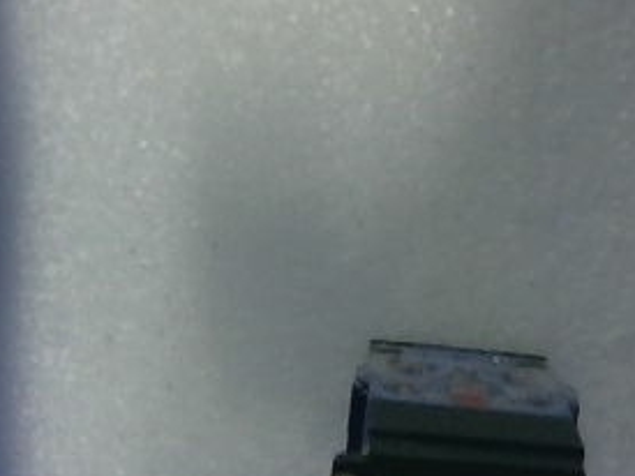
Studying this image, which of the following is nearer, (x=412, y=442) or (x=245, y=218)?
(x=412, y=442)

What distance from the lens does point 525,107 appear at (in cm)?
17.7

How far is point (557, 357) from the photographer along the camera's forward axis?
18.9 cm

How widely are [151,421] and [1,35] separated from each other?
0.236 feet

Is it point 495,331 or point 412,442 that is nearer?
point 412,442

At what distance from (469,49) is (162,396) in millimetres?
81

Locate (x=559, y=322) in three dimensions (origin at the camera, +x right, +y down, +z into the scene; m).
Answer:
(0.043, 0.015, 0.187)

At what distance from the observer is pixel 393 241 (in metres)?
0.184

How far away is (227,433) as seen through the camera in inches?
7.67

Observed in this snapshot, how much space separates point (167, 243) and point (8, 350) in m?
0.035

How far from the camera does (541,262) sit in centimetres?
18.5

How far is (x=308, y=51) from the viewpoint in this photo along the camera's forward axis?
6.95 inches

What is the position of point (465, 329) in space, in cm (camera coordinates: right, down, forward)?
(2.6, 1.6, 18.8)

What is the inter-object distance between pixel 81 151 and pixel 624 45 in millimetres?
93

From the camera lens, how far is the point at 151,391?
0.193 m

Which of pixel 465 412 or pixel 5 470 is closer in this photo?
pixel 465 412

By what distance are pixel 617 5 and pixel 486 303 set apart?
0.055 meters

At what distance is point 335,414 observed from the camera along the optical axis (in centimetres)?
19.3

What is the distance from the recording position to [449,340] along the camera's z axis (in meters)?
0.189

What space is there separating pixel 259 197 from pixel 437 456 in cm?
5.5

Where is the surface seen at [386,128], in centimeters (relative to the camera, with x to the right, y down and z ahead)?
(1.2, -1.8, 17.9)
